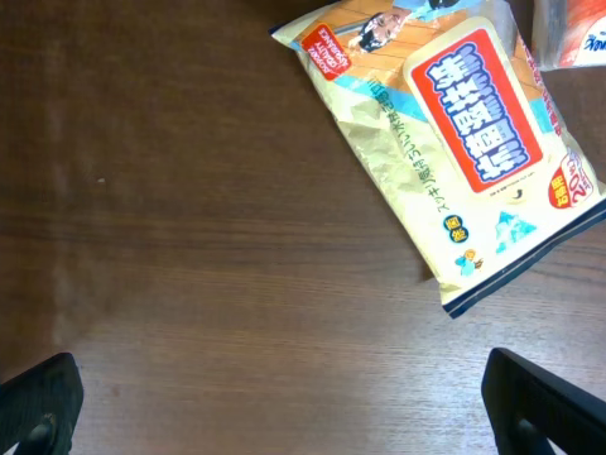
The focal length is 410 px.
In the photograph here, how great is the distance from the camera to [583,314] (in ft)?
1.05

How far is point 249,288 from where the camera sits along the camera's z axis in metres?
0.29

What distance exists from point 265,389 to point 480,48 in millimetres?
267

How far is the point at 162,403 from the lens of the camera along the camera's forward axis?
304 mm

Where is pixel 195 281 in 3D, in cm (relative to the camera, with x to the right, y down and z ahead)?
(-7.6, 3.8, 28.5)

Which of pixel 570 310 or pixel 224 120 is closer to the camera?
pixel 224 120

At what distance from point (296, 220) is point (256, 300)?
64 mm

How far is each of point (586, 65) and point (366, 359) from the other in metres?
0.24

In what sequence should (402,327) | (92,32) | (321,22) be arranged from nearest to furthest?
(321,22) → (92,32) → (402,327)

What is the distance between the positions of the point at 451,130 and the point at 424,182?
3.4 cm

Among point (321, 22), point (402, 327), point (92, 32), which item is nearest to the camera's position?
point (321, 22)

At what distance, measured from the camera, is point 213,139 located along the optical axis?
264 millimetres

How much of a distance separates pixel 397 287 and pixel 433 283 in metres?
0.03

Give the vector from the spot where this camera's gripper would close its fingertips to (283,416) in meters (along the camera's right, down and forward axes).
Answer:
(-0.010, 0.113, 0.222)

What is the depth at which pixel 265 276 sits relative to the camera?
0.29 m

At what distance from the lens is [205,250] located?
281 mm

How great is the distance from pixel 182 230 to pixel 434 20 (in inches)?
7.77

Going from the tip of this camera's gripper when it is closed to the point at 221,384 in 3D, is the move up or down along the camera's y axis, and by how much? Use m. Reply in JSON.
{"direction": "down", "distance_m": 0.084}

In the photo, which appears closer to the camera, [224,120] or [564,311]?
[224,120]

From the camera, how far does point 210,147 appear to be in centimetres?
26.5

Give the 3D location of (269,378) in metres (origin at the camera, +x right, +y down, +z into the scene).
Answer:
(-0.026, 0.114, 0.308)

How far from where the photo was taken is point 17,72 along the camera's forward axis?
0.24 m

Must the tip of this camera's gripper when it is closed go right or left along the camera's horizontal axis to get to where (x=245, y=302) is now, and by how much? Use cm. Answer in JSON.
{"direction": "left", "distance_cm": 3.6}

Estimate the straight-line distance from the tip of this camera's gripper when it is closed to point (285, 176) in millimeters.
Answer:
192

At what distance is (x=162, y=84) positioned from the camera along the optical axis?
0.831 feet

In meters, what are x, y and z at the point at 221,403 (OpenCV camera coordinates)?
(-0.062, 0.134, 0.309)
